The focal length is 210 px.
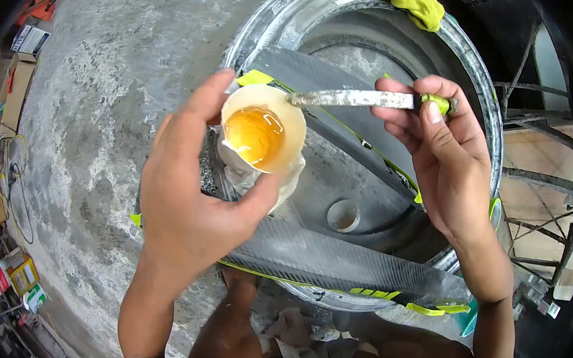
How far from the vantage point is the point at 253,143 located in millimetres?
193

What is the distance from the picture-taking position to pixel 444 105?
0.405 feet

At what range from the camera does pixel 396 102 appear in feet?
0.46

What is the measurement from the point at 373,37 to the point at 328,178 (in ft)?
1.36

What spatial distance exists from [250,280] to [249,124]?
1.207 ft

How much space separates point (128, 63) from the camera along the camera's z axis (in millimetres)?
384

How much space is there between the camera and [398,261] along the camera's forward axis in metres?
0.28

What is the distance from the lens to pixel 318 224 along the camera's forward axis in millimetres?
495

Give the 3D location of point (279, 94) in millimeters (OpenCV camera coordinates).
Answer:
(-5, -67, 154)

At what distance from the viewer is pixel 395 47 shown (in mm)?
438

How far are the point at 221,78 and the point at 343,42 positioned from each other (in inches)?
17.85

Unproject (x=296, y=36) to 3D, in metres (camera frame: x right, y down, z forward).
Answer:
(0.015, -0.188, 0.228)

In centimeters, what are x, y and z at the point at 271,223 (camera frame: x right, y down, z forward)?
(-1.7, 5.2, 23.7)

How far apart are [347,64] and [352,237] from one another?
45.5 centimetres

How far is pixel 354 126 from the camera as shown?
0.697ft

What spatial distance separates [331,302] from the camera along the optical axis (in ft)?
0.95
